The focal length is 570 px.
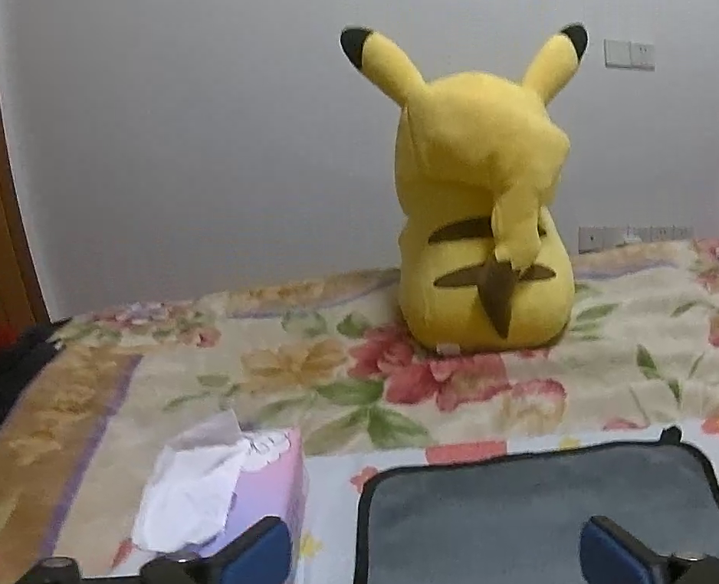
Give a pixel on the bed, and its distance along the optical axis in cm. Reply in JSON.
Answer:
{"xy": [588, 362], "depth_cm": 67.3}

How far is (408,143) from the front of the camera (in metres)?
0.714

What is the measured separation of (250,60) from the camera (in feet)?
5.150

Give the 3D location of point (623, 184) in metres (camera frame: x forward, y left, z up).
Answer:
(1.676, -0.828, 0.374)

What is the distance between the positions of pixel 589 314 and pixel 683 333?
14.4cm

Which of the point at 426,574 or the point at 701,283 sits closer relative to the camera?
the point at 426,574

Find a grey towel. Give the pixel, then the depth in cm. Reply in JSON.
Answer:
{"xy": [511, 539], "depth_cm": 37.7}

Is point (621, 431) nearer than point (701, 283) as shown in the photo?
Yes

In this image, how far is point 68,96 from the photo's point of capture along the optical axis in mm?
1586

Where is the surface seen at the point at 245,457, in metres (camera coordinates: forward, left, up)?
(0.435, 0.093, -0.128)

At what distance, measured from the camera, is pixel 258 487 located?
0.404m

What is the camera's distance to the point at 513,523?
15.55 inches

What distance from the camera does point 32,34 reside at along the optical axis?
4.939 ft

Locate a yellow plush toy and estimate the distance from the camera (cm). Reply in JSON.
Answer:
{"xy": [480, 209], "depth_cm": 68.8}

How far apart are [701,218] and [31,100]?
226.9 cm

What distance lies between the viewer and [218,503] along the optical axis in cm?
38.2

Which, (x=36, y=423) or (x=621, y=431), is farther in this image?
(x=36, y=423)

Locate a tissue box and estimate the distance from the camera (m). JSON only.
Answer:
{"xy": [251, 485], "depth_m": 0.403}

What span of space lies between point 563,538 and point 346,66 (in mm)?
1487

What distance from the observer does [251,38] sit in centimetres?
154.5

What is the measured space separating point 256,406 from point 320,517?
25.1cm
